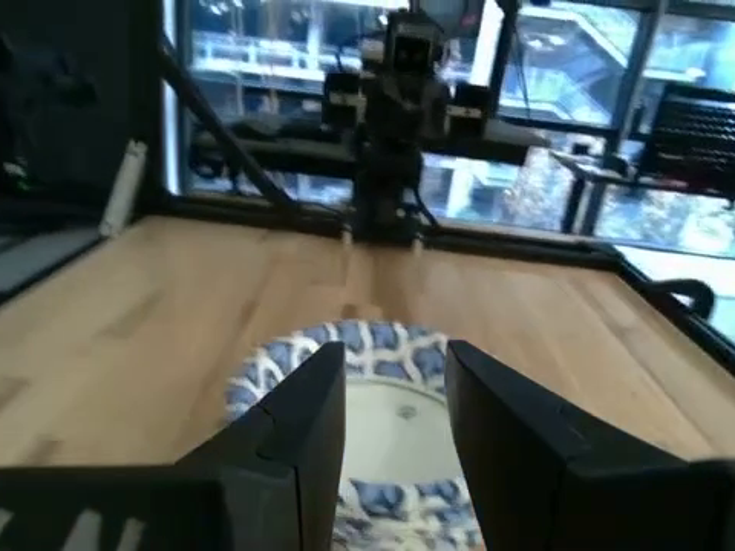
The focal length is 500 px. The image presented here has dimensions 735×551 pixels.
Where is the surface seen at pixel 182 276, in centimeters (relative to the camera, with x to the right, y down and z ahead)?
(-21.2, 0.1, 56.4)

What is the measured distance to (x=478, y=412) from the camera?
84mm

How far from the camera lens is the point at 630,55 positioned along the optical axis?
3.410 meters

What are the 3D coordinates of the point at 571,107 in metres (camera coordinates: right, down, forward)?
(1.447, -1.188, 3.536)

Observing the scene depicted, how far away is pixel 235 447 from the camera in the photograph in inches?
2.41

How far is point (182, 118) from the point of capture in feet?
2.372

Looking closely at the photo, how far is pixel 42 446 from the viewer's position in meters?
0.309

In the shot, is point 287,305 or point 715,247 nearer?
point 287,305

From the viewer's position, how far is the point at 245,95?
3545 mm

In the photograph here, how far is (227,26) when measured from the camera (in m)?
3.387

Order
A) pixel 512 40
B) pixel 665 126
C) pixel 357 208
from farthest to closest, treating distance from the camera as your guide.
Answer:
1. pixel 665 126
2. pixel 512 40
3. pixel 357 208

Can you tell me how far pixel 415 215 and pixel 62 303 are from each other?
1.609 ft

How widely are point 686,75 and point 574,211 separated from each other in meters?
1.769

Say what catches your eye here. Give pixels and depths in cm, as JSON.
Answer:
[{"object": "bowls", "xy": [369, 351], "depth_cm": 36.8}]

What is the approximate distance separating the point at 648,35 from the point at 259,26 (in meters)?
2.639

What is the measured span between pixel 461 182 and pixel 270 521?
126.27 inches

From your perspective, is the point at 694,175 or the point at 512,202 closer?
the point at 694,175

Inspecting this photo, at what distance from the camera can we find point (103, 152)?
0.746 m
